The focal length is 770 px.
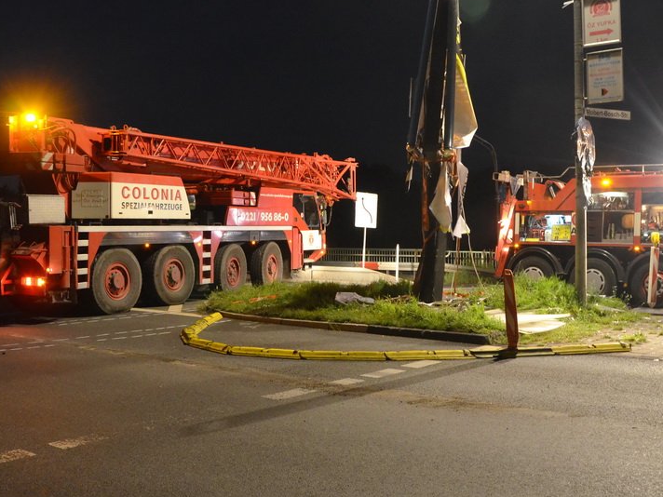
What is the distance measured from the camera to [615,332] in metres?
12.1

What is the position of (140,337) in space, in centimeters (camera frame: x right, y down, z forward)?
(-315, 147, 1299)

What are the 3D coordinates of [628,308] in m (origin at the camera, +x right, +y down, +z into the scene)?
(5.90, 1.20, 15.03)

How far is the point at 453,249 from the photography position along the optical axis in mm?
34287

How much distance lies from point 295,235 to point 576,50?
10.8 metres

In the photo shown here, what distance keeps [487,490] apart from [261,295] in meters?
11.9

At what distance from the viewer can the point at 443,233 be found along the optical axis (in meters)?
14.5

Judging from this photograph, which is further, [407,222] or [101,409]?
[407,222]

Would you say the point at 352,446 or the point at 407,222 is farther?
the point at 407,222

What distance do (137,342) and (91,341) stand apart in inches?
30.4

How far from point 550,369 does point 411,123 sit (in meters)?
6.63

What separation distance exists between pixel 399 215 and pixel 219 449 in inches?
2033

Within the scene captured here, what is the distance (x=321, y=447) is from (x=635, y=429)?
105 inches

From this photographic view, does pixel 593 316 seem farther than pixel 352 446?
Yes

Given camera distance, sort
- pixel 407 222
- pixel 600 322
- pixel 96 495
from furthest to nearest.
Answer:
pixel 407 222 > pixel 600 322 > pixel 96 495

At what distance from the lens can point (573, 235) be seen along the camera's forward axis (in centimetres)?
1791

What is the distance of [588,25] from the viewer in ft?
44.8

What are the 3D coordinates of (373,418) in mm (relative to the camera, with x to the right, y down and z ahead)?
(390, 1554, 7056)

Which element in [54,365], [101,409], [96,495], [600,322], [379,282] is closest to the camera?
[96,495]

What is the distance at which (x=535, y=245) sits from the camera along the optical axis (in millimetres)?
18535

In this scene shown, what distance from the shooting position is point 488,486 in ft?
16.8

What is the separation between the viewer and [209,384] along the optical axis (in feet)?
28.9

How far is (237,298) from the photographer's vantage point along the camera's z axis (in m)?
16.6
